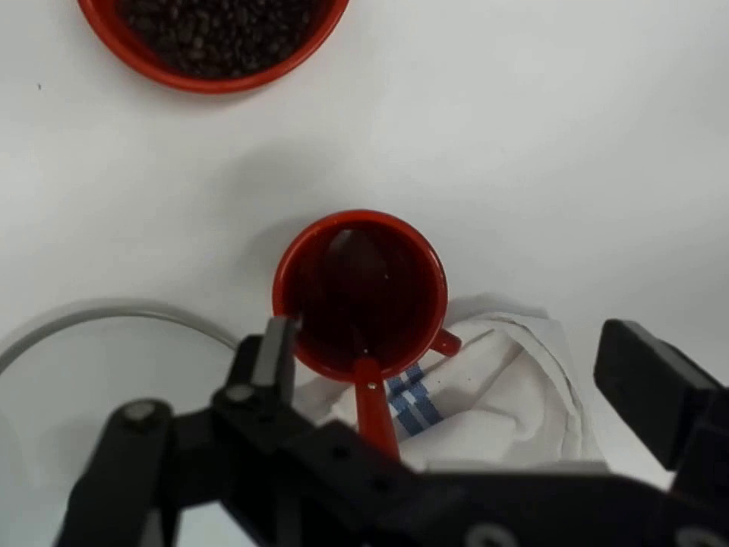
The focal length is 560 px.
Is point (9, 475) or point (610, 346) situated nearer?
point (610, 346)

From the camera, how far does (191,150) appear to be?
364mm

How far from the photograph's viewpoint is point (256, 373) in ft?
0.40

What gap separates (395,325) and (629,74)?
8.97 inches

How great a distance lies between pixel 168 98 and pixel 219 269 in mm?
117

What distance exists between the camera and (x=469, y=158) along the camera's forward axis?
372mm

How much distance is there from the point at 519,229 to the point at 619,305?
0.276 feet

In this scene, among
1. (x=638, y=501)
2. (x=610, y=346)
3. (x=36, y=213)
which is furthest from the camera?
(x=36, y=213)

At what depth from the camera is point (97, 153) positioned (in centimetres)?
36.1

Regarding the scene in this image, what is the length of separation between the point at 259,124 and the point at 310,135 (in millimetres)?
34

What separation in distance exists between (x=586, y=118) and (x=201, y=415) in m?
0.34

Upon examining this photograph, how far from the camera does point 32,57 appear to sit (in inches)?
14.00

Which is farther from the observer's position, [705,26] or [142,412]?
[705,26]

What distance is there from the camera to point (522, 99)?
14.62 inches

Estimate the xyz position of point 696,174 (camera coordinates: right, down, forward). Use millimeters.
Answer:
(218, -65, 379)

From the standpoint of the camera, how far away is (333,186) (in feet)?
1.21

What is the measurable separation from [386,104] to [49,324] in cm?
26.8

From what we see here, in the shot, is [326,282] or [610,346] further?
[326,282]

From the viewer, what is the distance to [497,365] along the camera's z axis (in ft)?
1.21

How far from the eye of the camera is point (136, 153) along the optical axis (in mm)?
362

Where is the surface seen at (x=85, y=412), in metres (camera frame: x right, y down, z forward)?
(-0.188, 0.094, 0.367)

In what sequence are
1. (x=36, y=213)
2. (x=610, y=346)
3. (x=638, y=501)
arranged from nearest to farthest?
(x=638, y=501)
(x=610, y=346)
(x=36, y=213)

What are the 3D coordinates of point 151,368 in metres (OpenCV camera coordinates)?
(-0.143, 0.064, 0.367)
